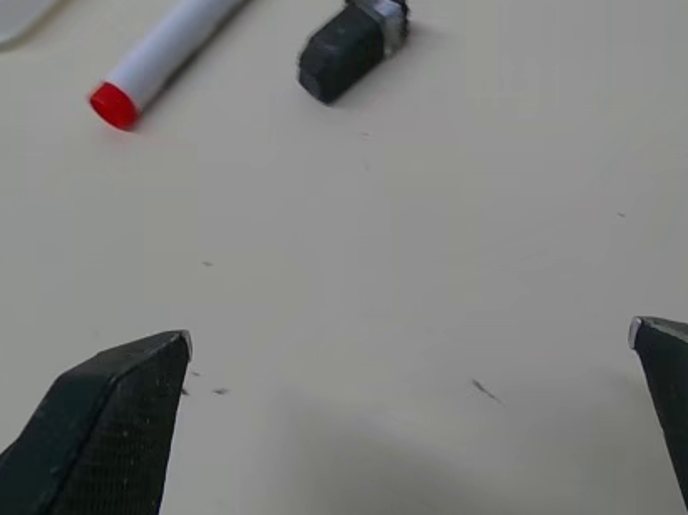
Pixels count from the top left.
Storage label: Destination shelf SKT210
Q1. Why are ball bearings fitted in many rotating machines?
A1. They reduce friction between moving parts and support the load as the shaft turns.

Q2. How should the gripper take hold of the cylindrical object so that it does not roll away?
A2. It should close gently on both long sides of the object, near its middle.

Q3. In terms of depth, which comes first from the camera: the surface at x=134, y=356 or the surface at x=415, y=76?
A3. Going with the surface at x=134, y=356.

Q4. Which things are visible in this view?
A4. A white cylinder with a red end, a black object with a silver band, part of a white object, and two gripper fingers.

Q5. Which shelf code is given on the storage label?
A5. SKT210

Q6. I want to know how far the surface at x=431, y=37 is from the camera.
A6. The camera is 23 centimetres from the surface at x=431, y=37.

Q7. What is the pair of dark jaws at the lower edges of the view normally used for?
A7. They are normally used for grasping and holding objects.

